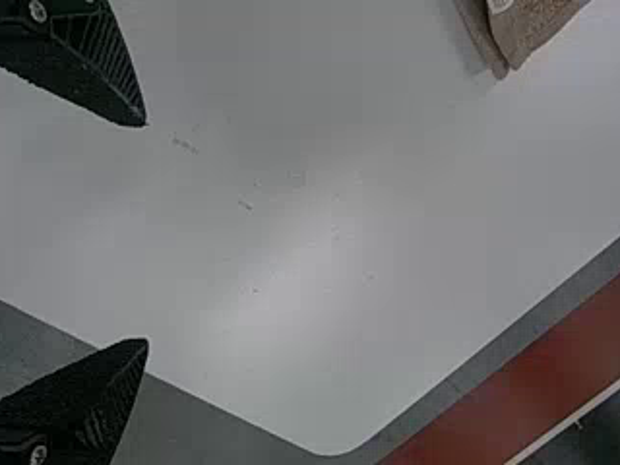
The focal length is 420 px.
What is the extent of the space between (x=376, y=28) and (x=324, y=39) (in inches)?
1.17

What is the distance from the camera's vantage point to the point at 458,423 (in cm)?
200.5

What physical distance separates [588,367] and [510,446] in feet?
1.973

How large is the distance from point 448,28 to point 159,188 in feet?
0.607

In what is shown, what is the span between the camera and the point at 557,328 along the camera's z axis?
186.5 cm

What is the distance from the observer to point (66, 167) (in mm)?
215

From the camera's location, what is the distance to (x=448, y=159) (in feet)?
0.909

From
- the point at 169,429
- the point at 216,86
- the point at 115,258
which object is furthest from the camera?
the point at 169,429

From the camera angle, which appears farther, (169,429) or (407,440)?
(407,440)

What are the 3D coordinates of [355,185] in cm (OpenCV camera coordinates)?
(2.9, -3.0, 26.7)

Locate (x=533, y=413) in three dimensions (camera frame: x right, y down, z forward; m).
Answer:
(1.172, 0.949, 2.177)

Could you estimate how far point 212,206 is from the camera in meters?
0.247

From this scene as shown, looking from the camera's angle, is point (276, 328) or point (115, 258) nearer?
point (115, 258)

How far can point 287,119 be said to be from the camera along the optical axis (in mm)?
234

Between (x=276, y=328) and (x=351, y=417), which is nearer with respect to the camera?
(x=276, y=328)

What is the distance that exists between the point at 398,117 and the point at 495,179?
0.311 ft

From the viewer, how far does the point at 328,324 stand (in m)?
0.318

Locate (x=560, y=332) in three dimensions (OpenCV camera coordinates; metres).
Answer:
(1.143, 0.455, 1.892)

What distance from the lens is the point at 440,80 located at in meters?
0.248

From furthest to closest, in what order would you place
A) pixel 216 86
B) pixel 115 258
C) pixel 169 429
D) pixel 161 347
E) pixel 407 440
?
pixel 407 440 → pixel 169 429 → pixel 161 347 → pixel 115 258 → pixel 216 86

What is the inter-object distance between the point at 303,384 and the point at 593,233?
276mm

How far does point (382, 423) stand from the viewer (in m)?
0.398

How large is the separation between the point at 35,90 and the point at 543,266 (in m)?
0.376
